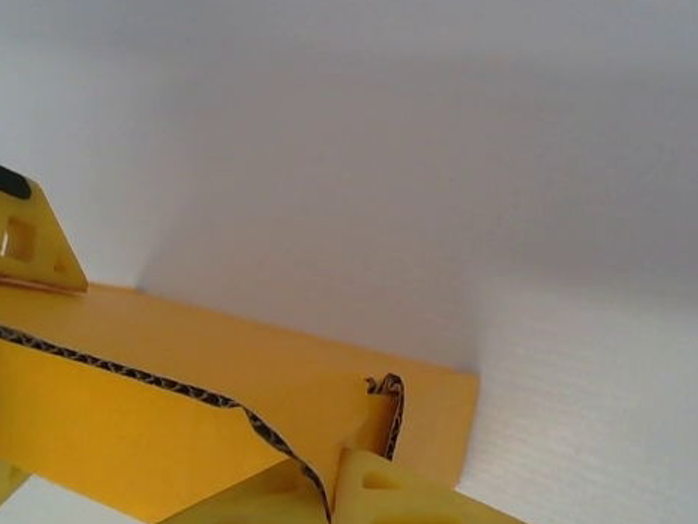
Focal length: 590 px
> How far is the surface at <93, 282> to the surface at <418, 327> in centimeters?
14.5 centimeters
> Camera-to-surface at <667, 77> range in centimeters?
19.3 centimeters
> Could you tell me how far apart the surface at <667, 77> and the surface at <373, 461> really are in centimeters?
17.2 centimeters
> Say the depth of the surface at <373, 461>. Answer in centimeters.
8.6 centimeters
